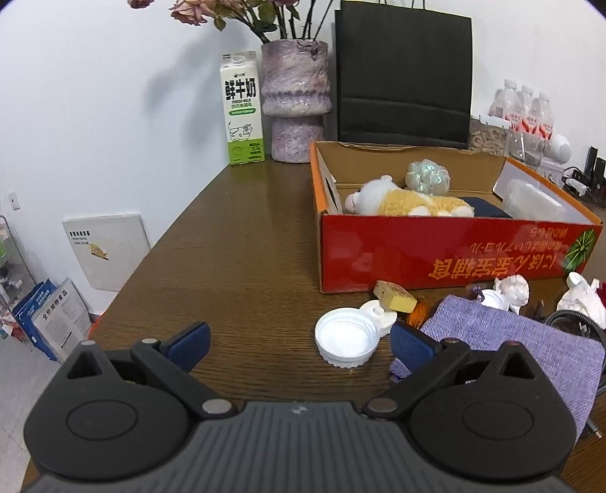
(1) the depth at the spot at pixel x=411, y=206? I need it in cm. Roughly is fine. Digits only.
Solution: 23
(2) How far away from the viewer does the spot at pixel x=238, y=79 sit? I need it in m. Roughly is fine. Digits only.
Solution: 0.46
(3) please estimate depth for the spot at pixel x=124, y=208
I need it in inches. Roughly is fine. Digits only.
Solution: 30
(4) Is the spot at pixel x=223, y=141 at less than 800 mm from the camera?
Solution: yes
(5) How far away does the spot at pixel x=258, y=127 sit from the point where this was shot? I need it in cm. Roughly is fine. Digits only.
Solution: 52
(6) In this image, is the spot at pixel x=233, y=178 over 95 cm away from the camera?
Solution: no
